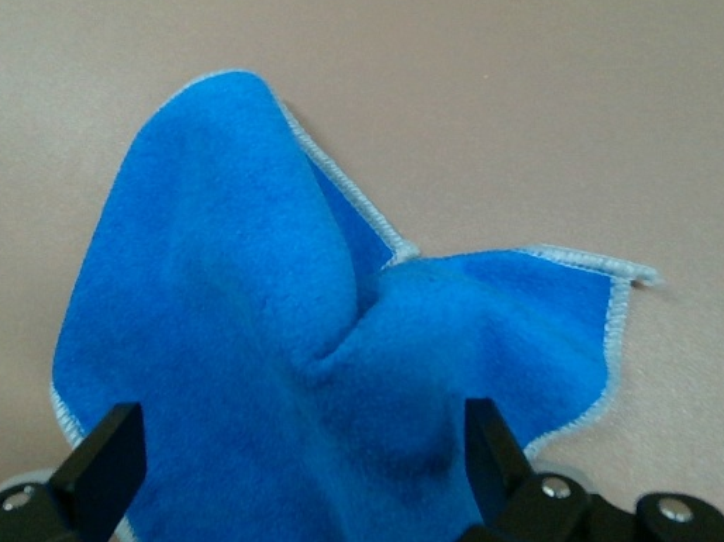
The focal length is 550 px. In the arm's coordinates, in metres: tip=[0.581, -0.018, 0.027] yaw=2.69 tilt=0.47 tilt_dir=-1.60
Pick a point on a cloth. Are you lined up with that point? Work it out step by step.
Cloth: at (311, 362)
Going straight down, the gripper lands at: (306, 407)
Offset right in the picture ≈ 0.010 m
Offset up in the picture ≈ 0.012 m
Picture right, in the arm's axes = (cos(yaw), sin(yaw)) = (cos(2.69), sin(2.69)) = (-0.900, 0.436)
Picture up, in the arm's axes = (-sin(yaw), cos(yaw)) = (-0.436, -0.900)
Move = offset right × picture right + offset up × picture up = 0.010 × (-0.900, 0.436) + 0.012 × (-0.436, -0.900) = (-0.014, -0.006) m
Goal = tip + move = (0.581, -0.018) + (-0.014, -0.006) = (0.567, -0.024) m
Length of the move = √((-0.014)² + (-0.006)²) = 0.015 m
Lined up (within 0.02 m)? 0.015 < 0.02, so yes
